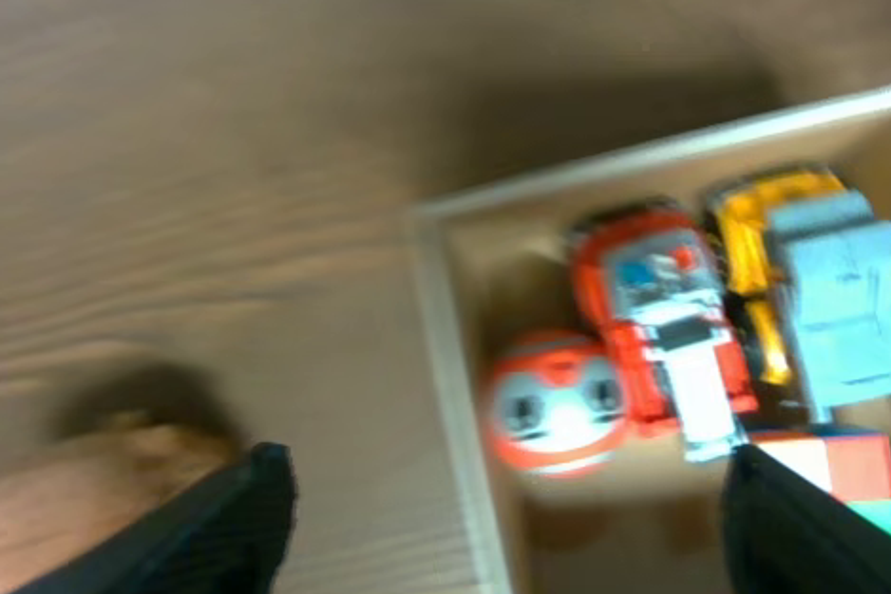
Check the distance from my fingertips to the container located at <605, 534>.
About 22.5 cm from the container located at <605, 534>.
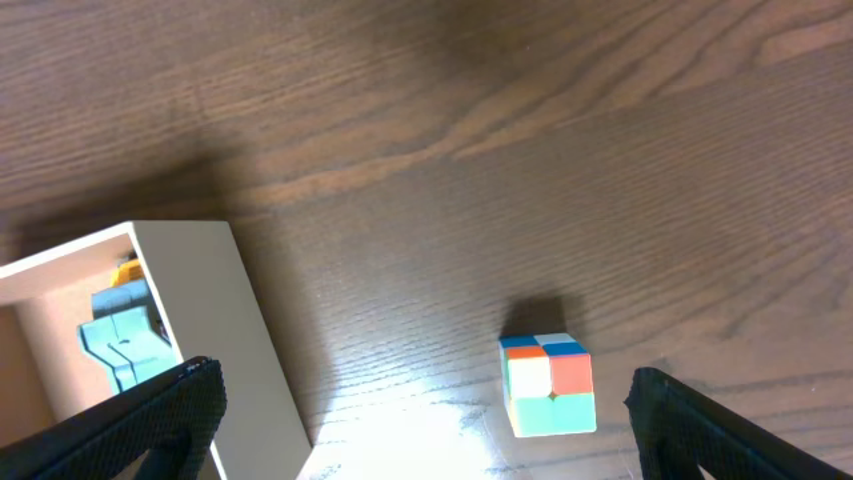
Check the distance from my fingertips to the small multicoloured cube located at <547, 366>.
About 18.9 cm from the small multicoloured cube located at <547, 366>.
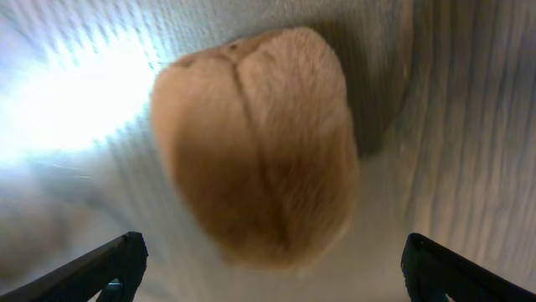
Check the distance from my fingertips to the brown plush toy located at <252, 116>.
About 4.7 cm from the brown plush toy located at <252, 116>.
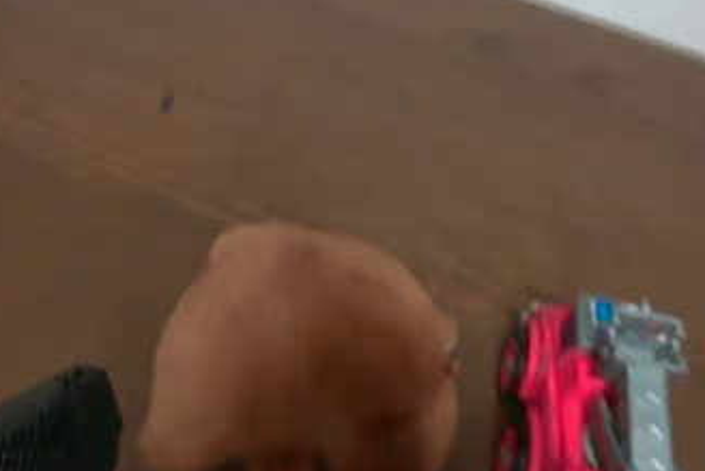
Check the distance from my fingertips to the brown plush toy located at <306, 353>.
About 13.1 cm from the brown plush toy located at <306, 353>.
